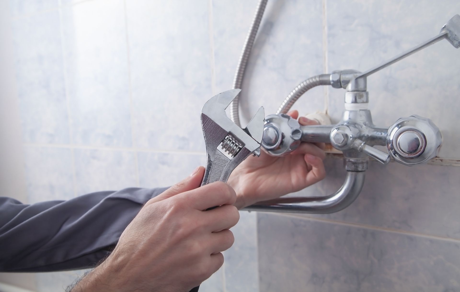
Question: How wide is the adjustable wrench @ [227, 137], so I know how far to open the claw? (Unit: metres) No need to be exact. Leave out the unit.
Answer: 0.06

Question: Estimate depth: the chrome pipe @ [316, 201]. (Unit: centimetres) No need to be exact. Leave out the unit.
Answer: 55

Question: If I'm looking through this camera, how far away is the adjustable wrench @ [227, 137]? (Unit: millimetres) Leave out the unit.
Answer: 462

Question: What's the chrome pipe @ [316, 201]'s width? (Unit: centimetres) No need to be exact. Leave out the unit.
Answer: 2

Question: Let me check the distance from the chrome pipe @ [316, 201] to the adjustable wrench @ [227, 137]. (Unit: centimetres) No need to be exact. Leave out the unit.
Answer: 16

